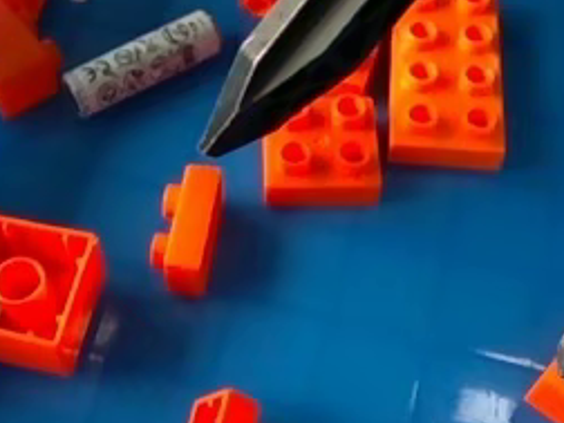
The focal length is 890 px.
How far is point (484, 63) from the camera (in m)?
0.238
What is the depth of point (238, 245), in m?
0.230
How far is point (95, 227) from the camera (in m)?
0.235
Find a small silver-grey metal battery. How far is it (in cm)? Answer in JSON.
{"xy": [184, 43], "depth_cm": 24.7}
